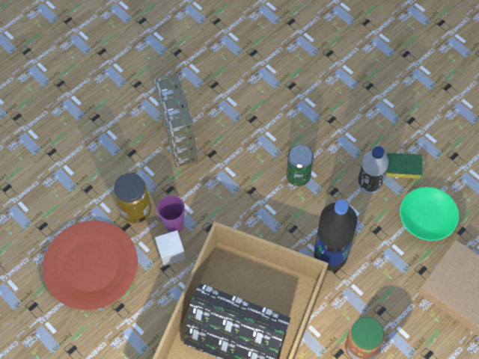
[request] So how far is the bottle at (x=335, y=234) from the bowl at (x=429, y=213)? I need it in cm. Tell me briefly.
[reply] Estimated: 39 centimeters.
[request] Can you tell how far the box at (x=233, y=327) is from the camera? I need it in cm. Answer in a sentence.
[reply] It's roughly 205 centimeters from the lens.
[request] What distance is the cup at (x=171, y=212) from the camera at? I need it in cm. Tell me briefly.
[reply] 232 centimeters.
[request] Estimate depth: the bottle at (x=335, y=234). I need it in cm. Tell me briefly.
[reply] 205 centimeters or so.
